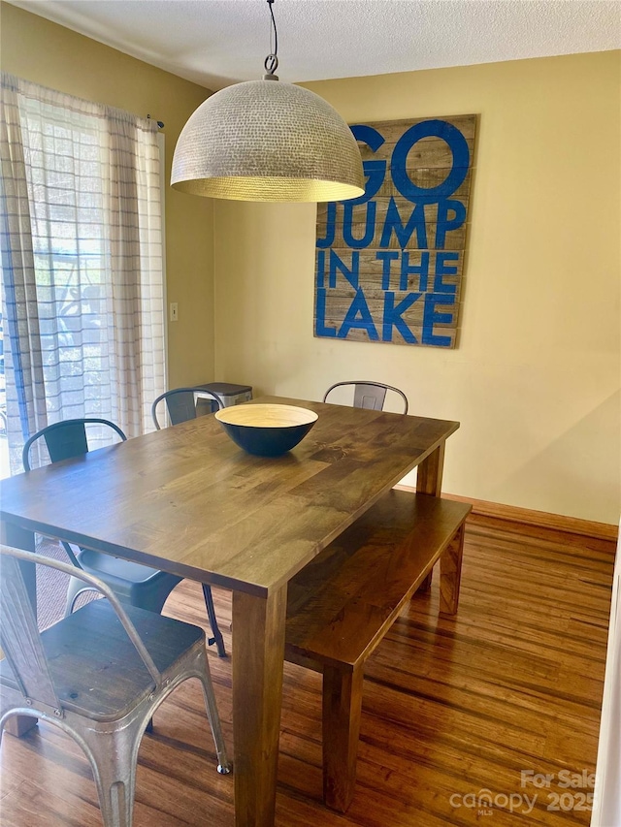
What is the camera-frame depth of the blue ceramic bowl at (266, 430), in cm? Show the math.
Edges: (215, 418), (318, 418)
True size across the view ~ 34.3 cm
Size in pixels = 318 - 215 = 103 px
Focal length ~ 600 px
Distance from the camera = focal length * true size / size in pixels = 600 * 34.3 / 103 = 199.8 cm
